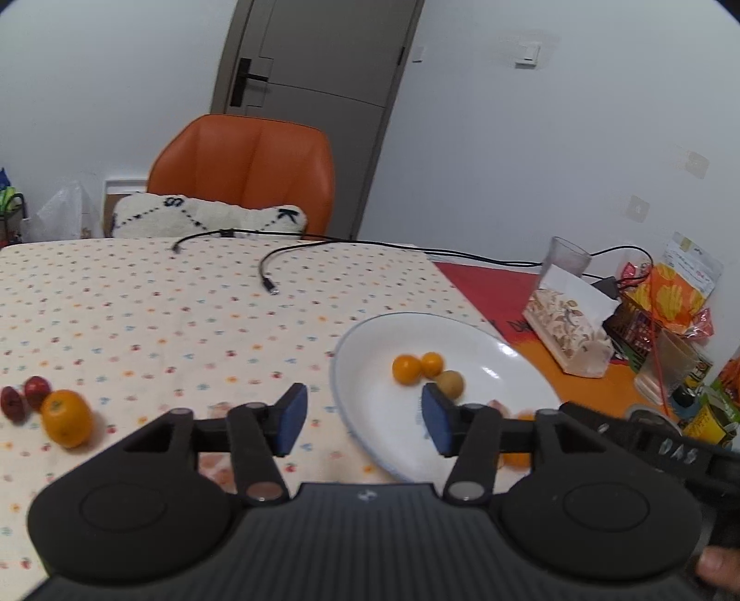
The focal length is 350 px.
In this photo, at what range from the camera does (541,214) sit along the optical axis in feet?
2.856

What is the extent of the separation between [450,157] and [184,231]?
0.990 meters

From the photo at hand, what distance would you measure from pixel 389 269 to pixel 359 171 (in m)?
1.385

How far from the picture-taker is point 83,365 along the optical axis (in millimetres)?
208

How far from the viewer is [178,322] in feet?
0.948

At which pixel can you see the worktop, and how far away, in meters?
(185, 314), 0.301 meters

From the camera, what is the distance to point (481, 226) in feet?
3.581

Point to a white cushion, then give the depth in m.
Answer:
[208, 217], 0.683 m

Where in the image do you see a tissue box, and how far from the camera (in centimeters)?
(571, 323), 39.3 centimeters

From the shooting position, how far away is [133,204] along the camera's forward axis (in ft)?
2.077

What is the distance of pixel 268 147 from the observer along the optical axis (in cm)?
76.0

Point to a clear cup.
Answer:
(566,256)

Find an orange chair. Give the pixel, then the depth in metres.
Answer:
(245, 171), 0.775 metres

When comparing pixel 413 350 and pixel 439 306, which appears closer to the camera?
pixel 413 350

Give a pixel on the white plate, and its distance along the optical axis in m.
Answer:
[504,356], 0.320 m

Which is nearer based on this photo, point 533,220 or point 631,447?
point 631,447

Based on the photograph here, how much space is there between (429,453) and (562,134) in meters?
0.943

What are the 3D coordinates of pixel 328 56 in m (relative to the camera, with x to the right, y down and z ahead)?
(-0.181, -1.190, 1.290)

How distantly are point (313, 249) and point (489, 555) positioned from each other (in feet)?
1.594

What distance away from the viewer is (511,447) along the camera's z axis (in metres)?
0.093

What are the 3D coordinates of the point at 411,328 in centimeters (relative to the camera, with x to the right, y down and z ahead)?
(4.2, 1.8, 32.5)

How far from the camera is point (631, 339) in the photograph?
0.535 metres

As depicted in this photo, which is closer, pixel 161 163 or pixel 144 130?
pixel 161 163
